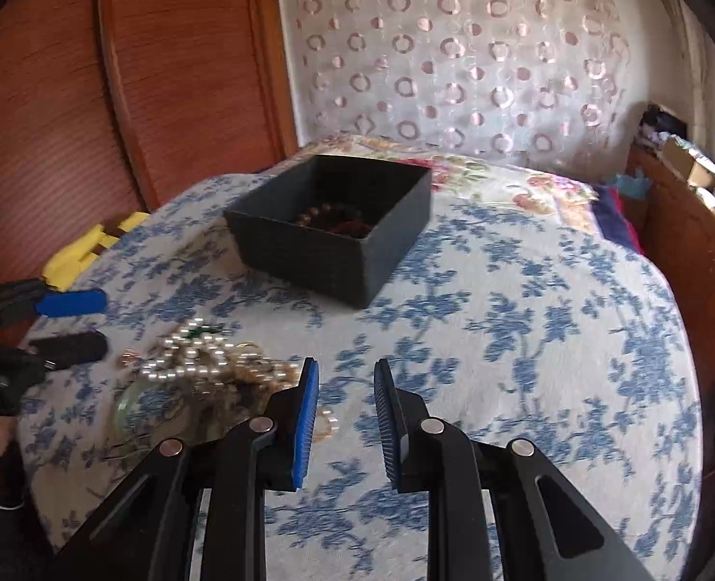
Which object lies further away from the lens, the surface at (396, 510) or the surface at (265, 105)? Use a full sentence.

Between the surface at (396, 510) and the surface at (265, 105), the one lying at greater depth is the surface at (265, 105).

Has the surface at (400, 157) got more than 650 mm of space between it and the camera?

yes

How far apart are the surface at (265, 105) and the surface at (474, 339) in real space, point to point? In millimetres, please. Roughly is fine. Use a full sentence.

The actual distance between the surface at (265, 105) and the surface at (474, 339) is close to 1377 mm.

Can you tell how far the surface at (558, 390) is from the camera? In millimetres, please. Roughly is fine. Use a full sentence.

The surface at (558, 390) lies at roughly 142 mm from the camera.

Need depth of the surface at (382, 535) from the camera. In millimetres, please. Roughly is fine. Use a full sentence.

Relative to the camera, the surface at (382, 535) sits at a depth of 101 mm.

